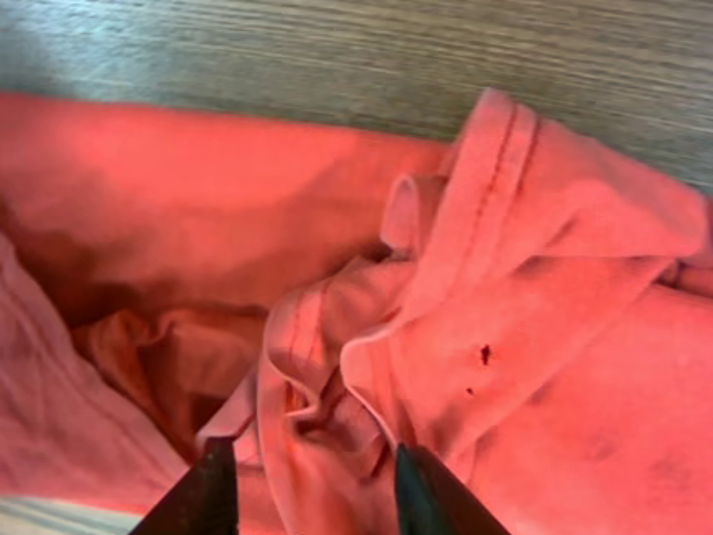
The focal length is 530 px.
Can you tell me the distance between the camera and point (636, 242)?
124mm

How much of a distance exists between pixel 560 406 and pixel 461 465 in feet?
0.096

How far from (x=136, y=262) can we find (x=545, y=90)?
5.55 inches

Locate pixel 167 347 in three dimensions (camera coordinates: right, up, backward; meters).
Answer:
(-0.063, -0.027, -0.174)

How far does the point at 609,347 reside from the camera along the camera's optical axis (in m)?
0.131

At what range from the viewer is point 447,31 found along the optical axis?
15.5 centimetres

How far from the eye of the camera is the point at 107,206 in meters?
0.177

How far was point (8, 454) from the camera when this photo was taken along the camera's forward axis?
17.8cm

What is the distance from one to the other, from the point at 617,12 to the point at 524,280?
0.081 metres

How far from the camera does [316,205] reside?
0.167 m

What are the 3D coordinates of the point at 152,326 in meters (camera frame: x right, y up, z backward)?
(-0.068, -0.020, -0.174)

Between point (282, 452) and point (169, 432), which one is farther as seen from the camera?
point (169, 432)

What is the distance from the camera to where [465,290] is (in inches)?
5.01

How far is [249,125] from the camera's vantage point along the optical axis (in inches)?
6.53

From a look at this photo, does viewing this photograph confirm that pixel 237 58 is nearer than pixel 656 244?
No

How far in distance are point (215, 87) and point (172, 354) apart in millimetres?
88

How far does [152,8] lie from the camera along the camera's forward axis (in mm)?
163

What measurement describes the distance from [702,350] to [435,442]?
6.7 cm

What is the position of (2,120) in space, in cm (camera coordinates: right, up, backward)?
(-12.0, 5.0, -17.3)
